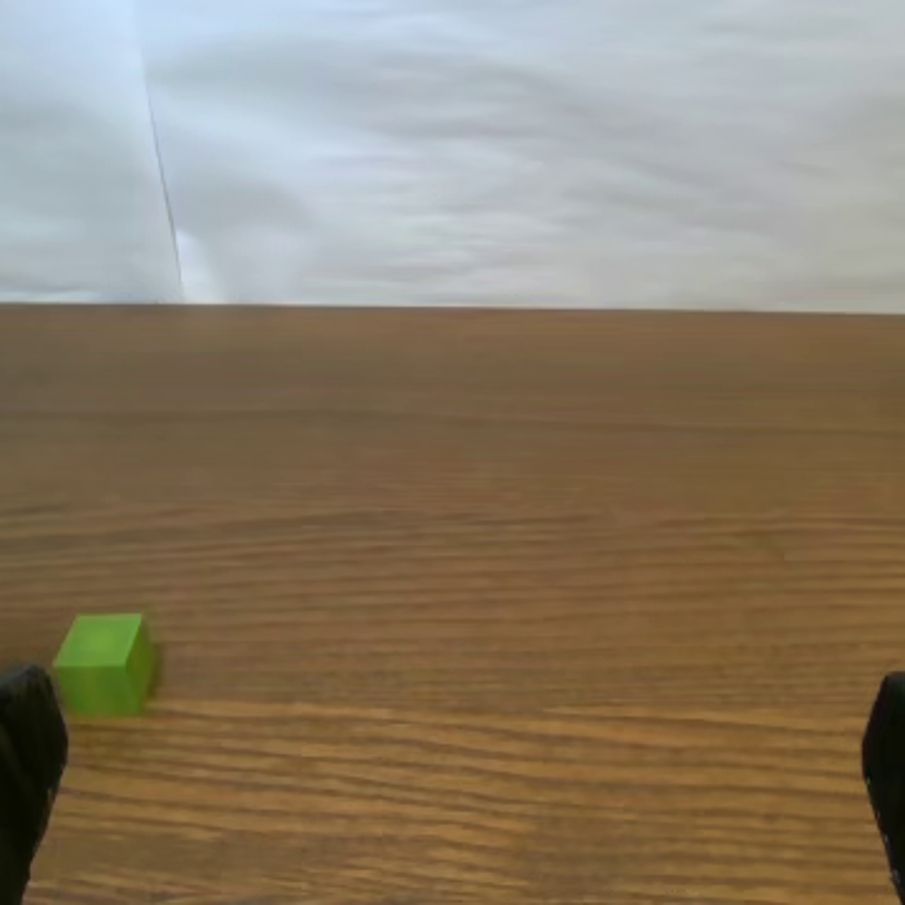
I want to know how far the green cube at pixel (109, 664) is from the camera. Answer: Roughly 29.2 centimeters from the viewpoint.
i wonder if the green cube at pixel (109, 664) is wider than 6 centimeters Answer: no
